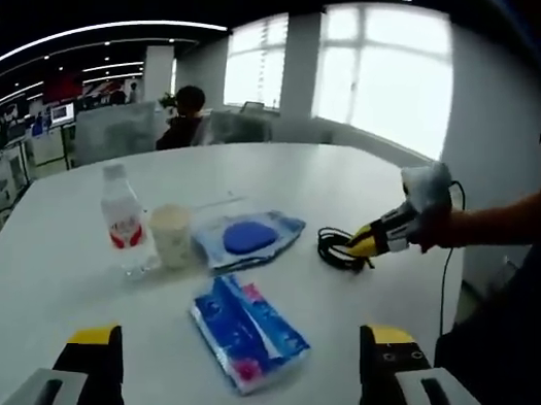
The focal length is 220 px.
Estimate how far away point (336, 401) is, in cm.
17.8
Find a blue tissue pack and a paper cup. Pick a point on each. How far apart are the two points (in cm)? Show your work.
Blue tissue pack: at (251, 340), depth ≈ 21.9 cm
Paper cup: at (171, 218), depth ≈ 31.9 cm
Difference across the image ≈ 18.3 cm
Depth difference = 31.9 - 21.9 = 10.0 cm
Distance = sqrt(difference across the image^2 + depth difference^2) = sqrt(18.3^2 + 10.0^2) = 20.9 cm
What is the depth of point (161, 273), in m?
0.33
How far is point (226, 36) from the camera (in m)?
3.73
